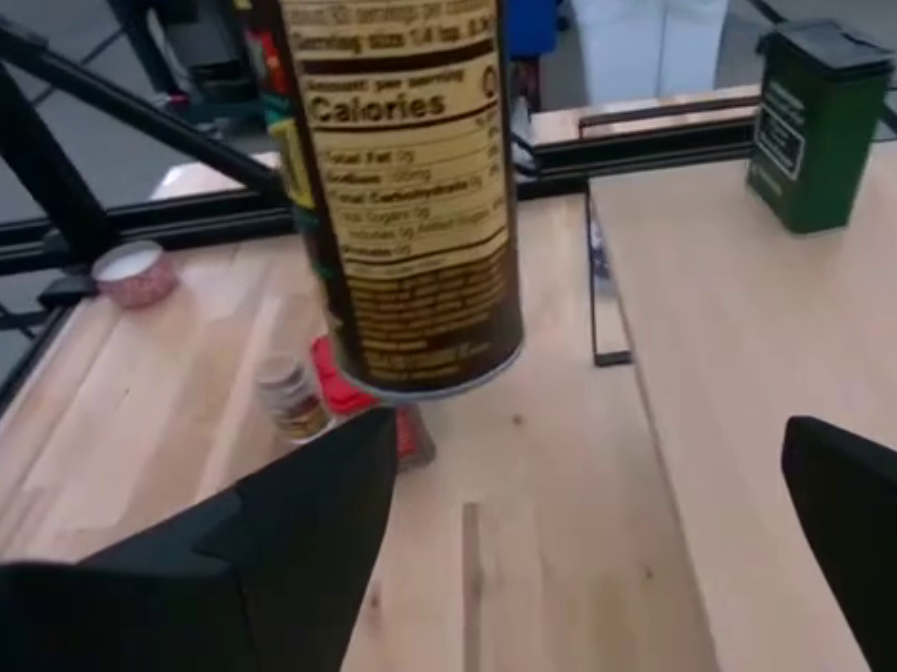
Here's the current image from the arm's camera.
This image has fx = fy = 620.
**Question:** Need depth of the black square tin near (819,120) from the camera.
**Answer:** 26.0 cm

**Question:** How much up-down offset separates the black square tin near (819,120) from the TCP's approach line in the tool frame?
**Answer:** Up 4.9 cm

**Question:** In image terms, is the black square tin near (819,120) left of the end effector? True or false?
**Answer:** False

